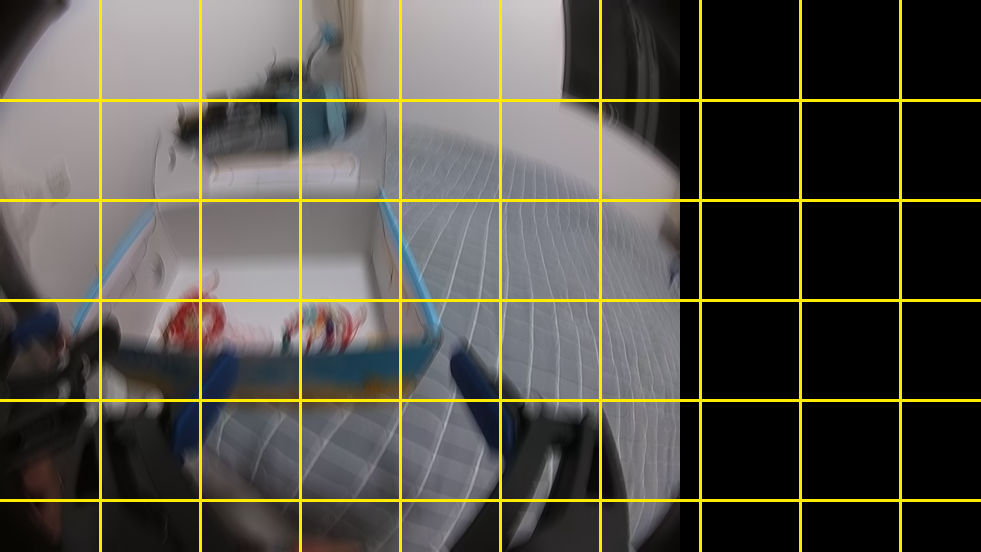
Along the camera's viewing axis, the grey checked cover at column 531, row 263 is 0.45 metres out.
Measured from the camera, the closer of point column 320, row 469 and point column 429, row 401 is point column 320, row 469.
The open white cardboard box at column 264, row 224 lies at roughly 0.35 metres from the camera.
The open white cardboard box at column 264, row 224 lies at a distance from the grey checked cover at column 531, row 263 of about 0.51 metres.
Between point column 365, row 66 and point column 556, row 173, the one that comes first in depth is point column 556, row 173.
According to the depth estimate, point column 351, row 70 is 0.96 metres from the camera.
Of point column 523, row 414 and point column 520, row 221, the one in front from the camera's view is point column 523, row 414.
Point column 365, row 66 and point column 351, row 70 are 0.13 metres apart.
